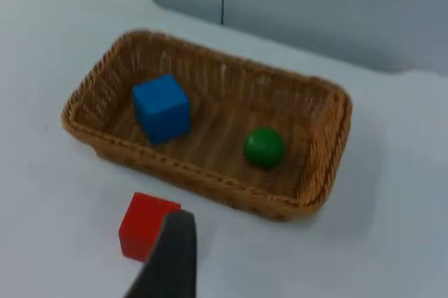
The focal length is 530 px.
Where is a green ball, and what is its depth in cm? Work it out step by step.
Position in the image: (264, 150)
Endpoints: (245, 142), (283, 153)
Apparent size = √((283 - 245)² + (153 - 142)²) = 40 px
Real size ≈ 4.1 cm
Distance = focal length · real size / apparent size = 530 · 4.1 / 40 = 54.3 cm
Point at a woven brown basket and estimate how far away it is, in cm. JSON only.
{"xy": [238, 95], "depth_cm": 65.7}
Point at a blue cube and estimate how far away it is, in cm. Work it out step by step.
Position in the image: (162, 108)
Endpoints: (152, 80), (173, 137)
Apparent size = √((173 - 152)² + (137 - 80)²) = 61 px
Real size ≈ 7.0 cm
Distance = focal length · real size / apparent size = 530 · 7.0 / 61 = 60.8 cm
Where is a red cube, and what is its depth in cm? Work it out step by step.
Position in the image: (141, 226)
Endpoints: (132, 258), (158, 198)
Apparent size = √((158 - 132)² + (258 - 198)²) = 65 px
Real size ≈ 6.4 cm
Distance = focal length · real size / apparent size = 530 · 6.4 / 65 = 52.2 cm
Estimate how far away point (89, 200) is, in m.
0.59
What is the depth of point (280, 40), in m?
0.80
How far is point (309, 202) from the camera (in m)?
0.50
